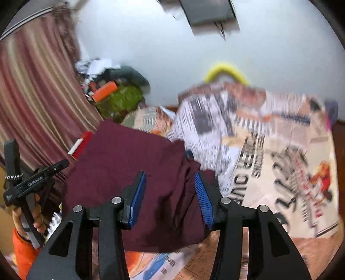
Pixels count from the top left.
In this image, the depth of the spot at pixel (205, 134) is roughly 42.6 cm.
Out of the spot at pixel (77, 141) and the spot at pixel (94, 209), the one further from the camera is the spot at pixel (77, 141).
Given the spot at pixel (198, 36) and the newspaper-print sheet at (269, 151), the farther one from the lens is the spot at pixel (198, 36).
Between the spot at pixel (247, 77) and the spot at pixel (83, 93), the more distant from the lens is the spot at pixel (83, 93).
